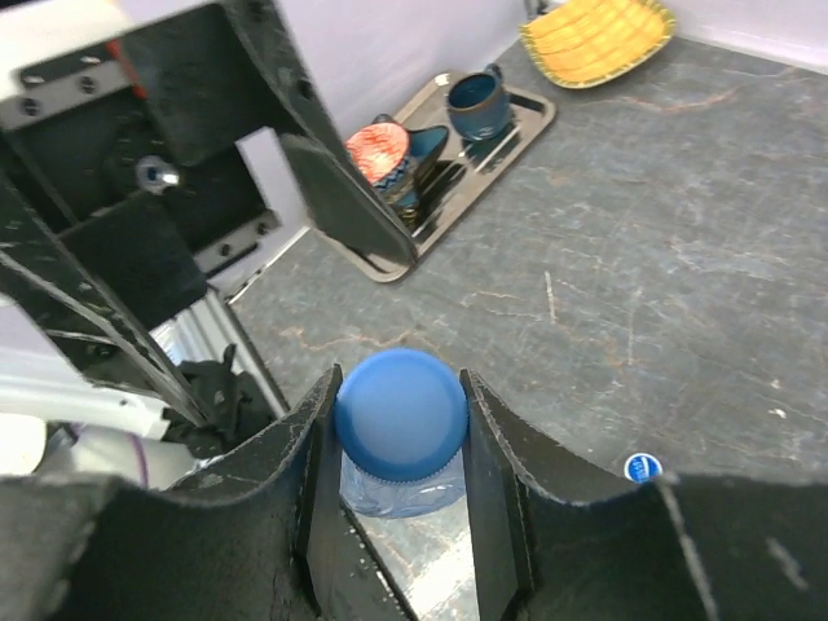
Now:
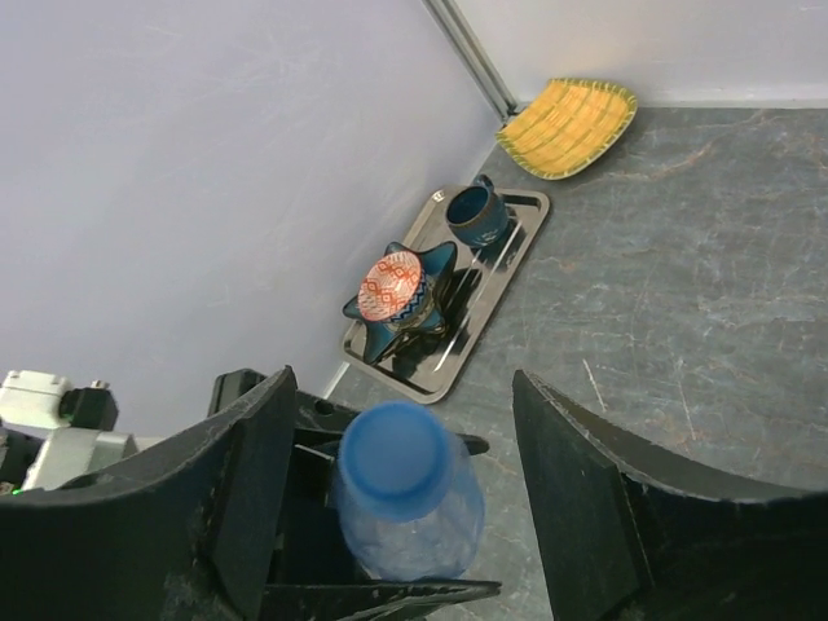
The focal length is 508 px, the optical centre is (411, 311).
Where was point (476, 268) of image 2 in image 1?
[461, 163]
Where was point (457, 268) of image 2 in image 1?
[442, 158]
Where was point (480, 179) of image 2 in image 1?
[492, 68]
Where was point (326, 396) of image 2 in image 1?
[278, 256]
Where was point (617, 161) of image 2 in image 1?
[635, 86]
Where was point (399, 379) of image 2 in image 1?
[357, 253]
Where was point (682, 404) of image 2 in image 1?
[628, 331]
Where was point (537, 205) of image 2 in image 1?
[542, 111]
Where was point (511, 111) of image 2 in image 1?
[541, 10]
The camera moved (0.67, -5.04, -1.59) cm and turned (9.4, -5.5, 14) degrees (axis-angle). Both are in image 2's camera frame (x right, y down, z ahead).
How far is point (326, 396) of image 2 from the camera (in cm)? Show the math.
Match in image 1: (278, 256)
Lens distortion: small
Corrected for the turn = (278, 256) rotated by (-9.4, 5.5, -14) degrees = (329, 366)
Parallax in y = 366 − 396 = -30 px
Pixels from centre = 366 − 311 = 55 px
Depth = (focal length × move down − pixels from centre × move ahead) ÷ parallax = (508 × (-5.04) − 55 × (-1.59)) ÷ (-30) = (-2560.32 − (-87.45)) ÷ (-30) = -2472.87 ÷ (-30) = 82.4 cm
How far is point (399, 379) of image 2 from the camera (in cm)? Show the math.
Match in image 1: (357, 253)
Lens distortion: small
Corrected for the turn = (357, 253) rotated by (-9.4, 5.5, -14) degrees = (404, 345)
Parallax in y = 345 − 379 = -34 px
Pixels from centre = 345 − 311 = 34 px
Depth = (focal length × move down − pixels from centre × move ahead) ÷ parallax = (508 × (-5.04) − 34 × (-1.59)) ÷ (-34) = (-2560.32 − (-54.06)) ÷ (-34) = -2506.26 ÷ (-34) = 73.7 cm
